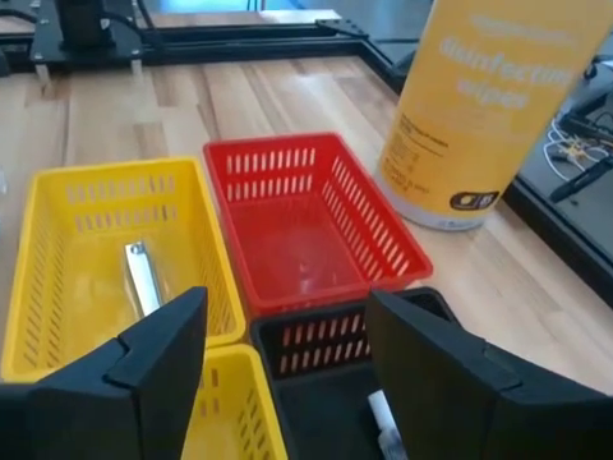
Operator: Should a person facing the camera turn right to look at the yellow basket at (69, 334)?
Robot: Yes.
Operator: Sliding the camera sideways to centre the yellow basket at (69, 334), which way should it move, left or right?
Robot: Left.
